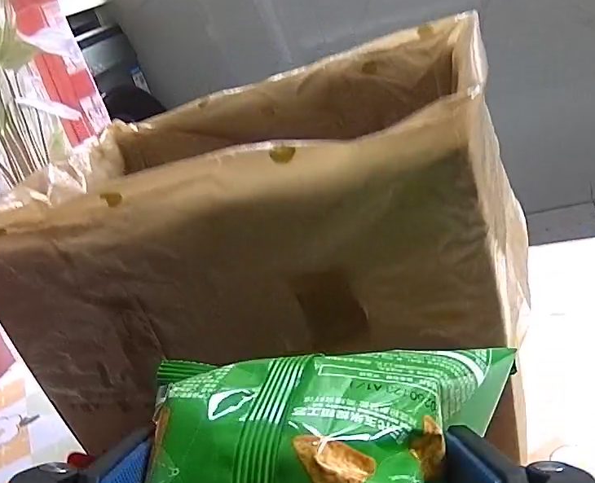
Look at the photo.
What's the depth to the surface at (481, 472)? I'd say 99 millimetres.
Find a puffy green chip bag. Give the pixel, then the depth in millimeters. Not visible? Then just say null. (305, 476), 99 millimetres
